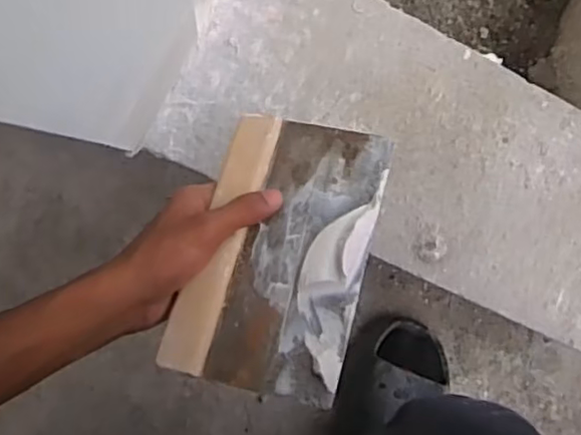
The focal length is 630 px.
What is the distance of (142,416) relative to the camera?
0.699m

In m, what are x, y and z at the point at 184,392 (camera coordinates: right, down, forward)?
(-0.117, 0.193, 0.698)

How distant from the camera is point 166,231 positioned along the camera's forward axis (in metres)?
0.398

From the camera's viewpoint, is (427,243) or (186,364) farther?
(427,243)

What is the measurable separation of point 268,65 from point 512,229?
0.263 metres

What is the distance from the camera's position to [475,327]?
730mm

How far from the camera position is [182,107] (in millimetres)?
526

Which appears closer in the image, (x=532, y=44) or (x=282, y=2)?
(x=282, y=2)

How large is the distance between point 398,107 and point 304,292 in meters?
0.219

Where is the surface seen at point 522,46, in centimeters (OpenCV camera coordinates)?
(29.1, -21.5, 79.7)

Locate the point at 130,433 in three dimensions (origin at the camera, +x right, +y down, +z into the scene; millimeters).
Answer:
(-176, 239, 699)

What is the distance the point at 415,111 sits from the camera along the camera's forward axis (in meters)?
0.555

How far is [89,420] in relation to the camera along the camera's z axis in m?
0.689

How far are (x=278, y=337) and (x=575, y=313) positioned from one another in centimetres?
33.5

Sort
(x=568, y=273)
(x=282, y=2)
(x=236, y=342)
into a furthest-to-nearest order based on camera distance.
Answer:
(x=568, y=273) > (x=282, y=2) > (x=236, y=342)

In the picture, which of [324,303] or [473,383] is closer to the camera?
[324,303]

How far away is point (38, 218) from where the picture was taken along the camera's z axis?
645 millimetres

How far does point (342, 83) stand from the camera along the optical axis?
0.543m

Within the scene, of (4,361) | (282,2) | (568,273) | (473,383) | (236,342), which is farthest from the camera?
(473,383)

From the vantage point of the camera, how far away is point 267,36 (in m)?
0.531

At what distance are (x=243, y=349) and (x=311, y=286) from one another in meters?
0.059

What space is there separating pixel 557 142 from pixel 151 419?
1.663 feet

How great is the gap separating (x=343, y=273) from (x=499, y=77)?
0.880ft
